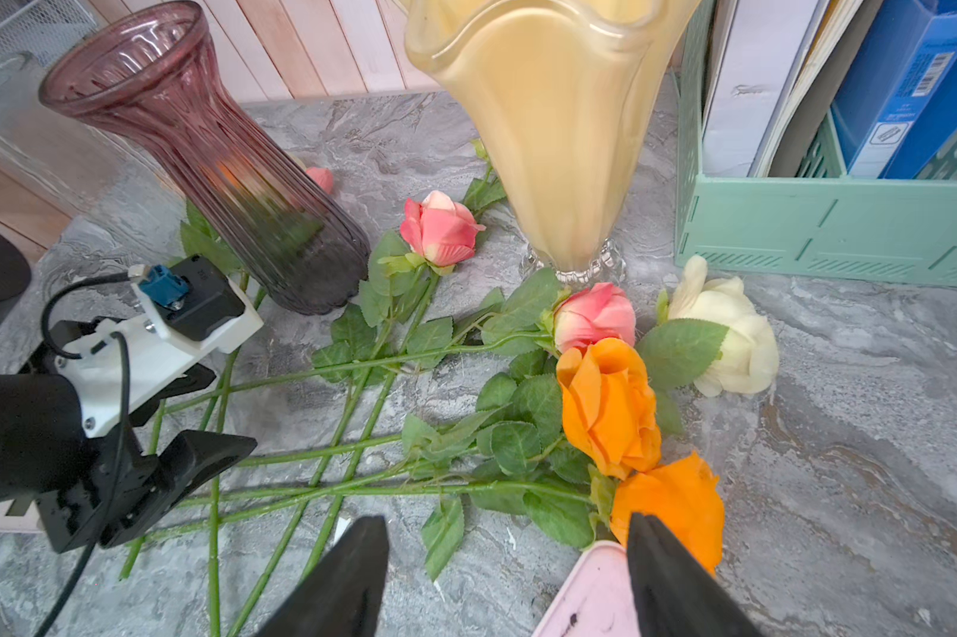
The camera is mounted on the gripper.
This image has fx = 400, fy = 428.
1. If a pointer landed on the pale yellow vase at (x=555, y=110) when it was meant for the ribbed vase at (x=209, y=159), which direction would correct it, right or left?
left
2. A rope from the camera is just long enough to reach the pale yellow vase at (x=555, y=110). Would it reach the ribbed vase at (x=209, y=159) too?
no
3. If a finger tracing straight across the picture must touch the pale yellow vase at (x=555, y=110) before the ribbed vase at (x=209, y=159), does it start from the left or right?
right
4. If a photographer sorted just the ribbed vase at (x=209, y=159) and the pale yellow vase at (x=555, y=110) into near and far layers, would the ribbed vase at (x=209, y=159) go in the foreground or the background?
the background
